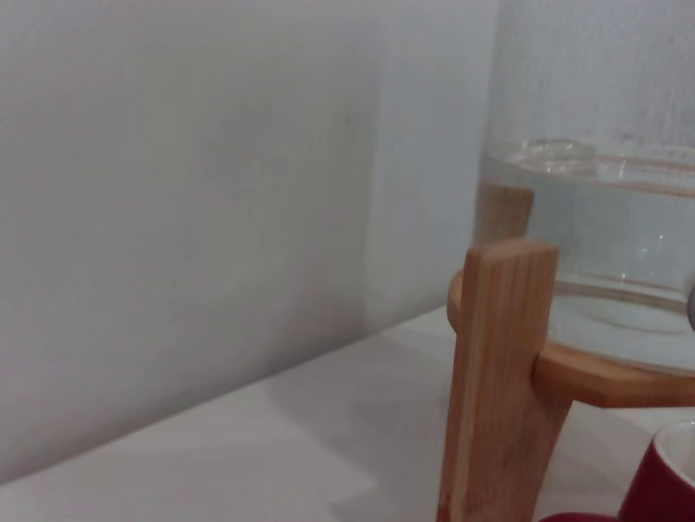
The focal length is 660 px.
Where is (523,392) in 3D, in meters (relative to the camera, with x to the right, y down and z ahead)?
(0.066, 0.046, 0.240)

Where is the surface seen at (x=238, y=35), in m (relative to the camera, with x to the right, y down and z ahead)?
(-0.052, -0.117, 0.340)

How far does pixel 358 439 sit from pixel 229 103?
191mm

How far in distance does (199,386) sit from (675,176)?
274 mm

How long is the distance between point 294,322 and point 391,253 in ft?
0.320

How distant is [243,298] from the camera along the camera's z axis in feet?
1.295

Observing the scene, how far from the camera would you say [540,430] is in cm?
25.2

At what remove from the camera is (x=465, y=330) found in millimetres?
226

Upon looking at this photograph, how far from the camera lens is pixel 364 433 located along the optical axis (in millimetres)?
362

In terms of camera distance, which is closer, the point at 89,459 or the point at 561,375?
the point at 561,375

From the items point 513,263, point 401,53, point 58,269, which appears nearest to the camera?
point 513,263

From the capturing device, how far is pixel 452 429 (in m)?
0.238

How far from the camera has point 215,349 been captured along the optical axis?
39.0 centimetres

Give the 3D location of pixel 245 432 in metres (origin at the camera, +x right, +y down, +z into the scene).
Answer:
(-0.050, 0.090, 0.357)

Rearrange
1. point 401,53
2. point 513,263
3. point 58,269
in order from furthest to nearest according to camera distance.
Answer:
point 401,53, point 58,269, point 513,263

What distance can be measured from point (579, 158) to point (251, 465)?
20.9cm

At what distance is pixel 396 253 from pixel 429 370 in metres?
0.096

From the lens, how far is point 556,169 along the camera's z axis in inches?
9.53

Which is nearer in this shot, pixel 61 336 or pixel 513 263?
pixel 513 263

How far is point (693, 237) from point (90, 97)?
0.809 feet

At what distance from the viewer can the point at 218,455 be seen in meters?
0.336

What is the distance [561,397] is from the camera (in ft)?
0.831
